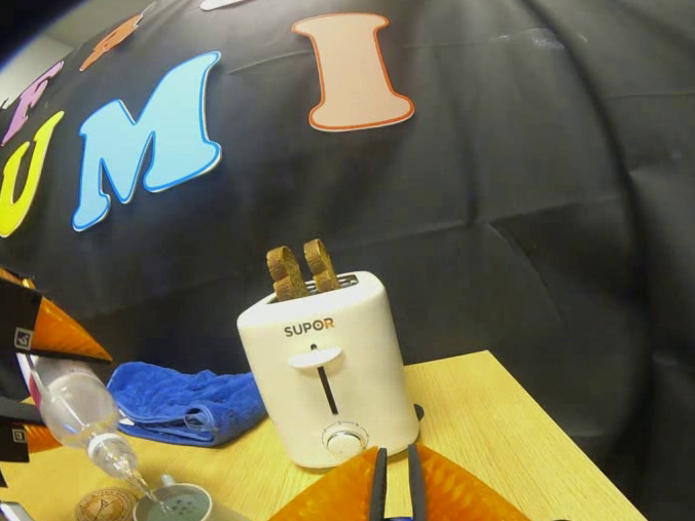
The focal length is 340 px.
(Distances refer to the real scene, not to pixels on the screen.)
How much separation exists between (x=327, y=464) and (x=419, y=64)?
641mm

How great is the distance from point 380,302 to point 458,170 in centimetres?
32.6

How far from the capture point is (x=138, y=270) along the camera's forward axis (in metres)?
0.46

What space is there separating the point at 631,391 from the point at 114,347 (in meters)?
0.83

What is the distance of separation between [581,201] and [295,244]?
393mm

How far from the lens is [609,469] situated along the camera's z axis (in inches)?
10.80

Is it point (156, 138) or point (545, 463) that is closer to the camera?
point (545, 463)

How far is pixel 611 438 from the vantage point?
287 millimetres

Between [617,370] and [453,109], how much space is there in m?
0.50

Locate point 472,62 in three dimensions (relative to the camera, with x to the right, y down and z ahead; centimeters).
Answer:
(19.3, -40.2, 44.3)

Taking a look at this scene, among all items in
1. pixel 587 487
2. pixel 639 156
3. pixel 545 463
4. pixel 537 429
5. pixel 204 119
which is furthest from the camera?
pixel 204 119

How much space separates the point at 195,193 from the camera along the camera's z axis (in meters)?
0.46

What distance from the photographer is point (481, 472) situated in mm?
177

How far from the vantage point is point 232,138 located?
0.46m

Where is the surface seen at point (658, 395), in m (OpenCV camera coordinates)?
(0.374, 0.170, 0.229)

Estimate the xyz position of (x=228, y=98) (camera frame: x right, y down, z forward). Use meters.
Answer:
(-0.202, -0.308, 0.456)

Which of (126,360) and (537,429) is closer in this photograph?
(537,429)

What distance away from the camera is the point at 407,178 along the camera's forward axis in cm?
46.4

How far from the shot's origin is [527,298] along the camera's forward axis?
41.2 cm

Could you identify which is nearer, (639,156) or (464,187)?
(639,156)

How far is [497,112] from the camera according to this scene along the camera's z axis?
1.391 ft

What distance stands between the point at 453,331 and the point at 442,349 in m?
0.04

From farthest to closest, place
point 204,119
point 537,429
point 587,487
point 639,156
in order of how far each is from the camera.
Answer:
point 204,119 > point 639,156 > point 537,429 > point 587,487
